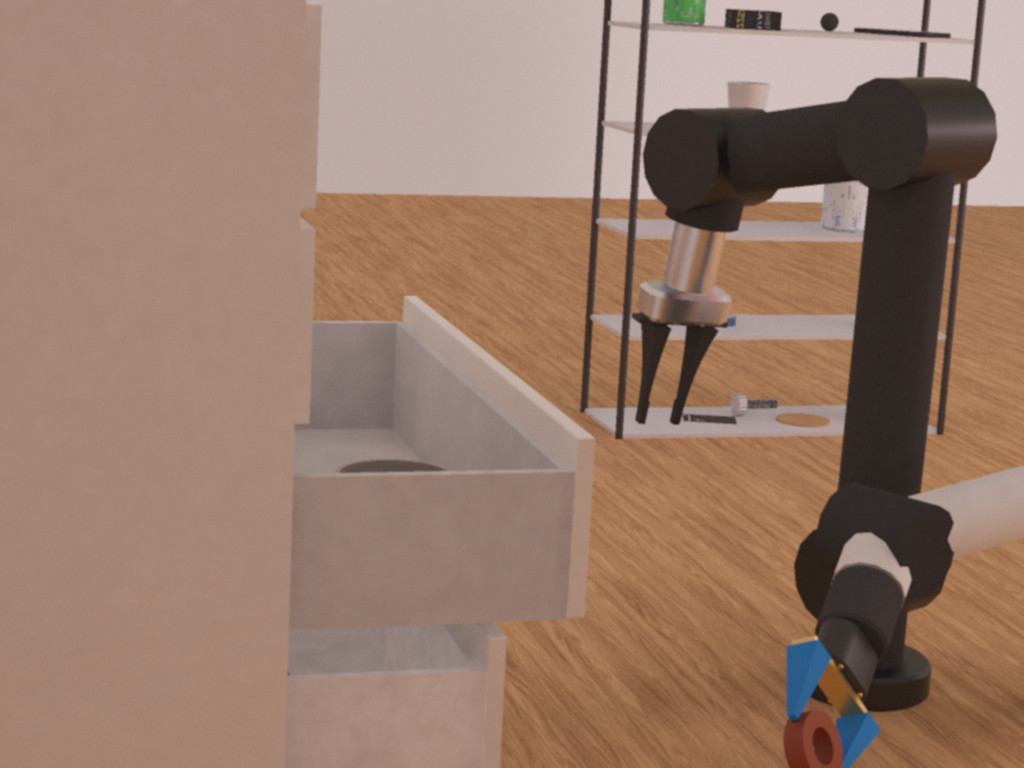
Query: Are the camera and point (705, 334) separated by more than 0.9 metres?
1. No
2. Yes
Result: 2. Yes
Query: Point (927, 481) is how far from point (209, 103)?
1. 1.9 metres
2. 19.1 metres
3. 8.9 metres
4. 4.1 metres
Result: 1. 1.9 metres
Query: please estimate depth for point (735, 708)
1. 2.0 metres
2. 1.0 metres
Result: 1. 2.0 metres
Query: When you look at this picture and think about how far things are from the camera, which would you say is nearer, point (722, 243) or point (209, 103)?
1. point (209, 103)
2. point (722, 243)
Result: 1. point (209, 103)
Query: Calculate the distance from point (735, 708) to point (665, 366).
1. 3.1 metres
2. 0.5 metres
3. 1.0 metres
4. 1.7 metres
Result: 4. 1.7 metres
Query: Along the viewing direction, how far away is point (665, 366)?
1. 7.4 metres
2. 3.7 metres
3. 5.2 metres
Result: 2. 3.7 metres
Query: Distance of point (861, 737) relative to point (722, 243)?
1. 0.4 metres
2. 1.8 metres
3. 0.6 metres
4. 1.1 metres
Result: 3. 0.6 metres
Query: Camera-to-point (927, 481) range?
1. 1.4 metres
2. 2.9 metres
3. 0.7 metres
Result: 2. 2.9 metres
